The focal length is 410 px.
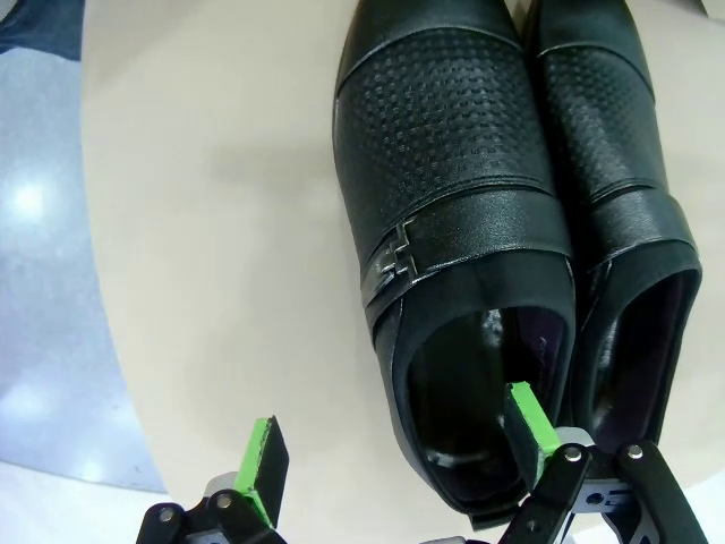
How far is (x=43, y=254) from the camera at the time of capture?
3.667 ft

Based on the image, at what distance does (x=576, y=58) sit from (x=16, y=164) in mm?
1586

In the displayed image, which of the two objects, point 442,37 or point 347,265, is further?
point 347,265

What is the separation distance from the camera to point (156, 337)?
0.226 metres

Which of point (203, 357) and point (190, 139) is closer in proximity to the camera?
point (190, 139)

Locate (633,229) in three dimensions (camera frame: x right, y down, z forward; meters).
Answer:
(0.099, -0.018, 0.128)

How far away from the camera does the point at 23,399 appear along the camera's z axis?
1288mm

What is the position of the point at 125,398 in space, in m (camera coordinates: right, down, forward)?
(-0.882, 0.441, 1.300)

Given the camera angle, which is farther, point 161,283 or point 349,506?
point 349,506

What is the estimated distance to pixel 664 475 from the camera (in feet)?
0.241

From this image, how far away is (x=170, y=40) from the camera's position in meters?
0.179

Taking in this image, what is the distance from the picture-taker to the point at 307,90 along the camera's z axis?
0.633ft

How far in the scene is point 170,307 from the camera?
0.727ft

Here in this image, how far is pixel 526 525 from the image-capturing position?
0.074 m

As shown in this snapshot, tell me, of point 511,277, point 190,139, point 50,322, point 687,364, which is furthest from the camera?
point 50,322

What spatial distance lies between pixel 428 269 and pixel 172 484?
26.3cm

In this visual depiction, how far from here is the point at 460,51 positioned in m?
0.143

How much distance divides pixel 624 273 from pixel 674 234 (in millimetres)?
29

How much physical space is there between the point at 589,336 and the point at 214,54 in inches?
8.66

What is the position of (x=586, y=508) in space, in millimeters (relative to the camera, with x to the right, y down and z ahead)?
(59, 61, 86)

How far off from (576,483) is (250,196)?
19.1cm

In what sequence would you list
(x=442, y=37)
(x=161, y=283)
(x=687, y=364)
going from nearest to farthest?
(x=442, y=37), (x=161, y=283), (x=687, y=364)

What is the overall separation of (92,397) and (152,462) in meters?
0.363
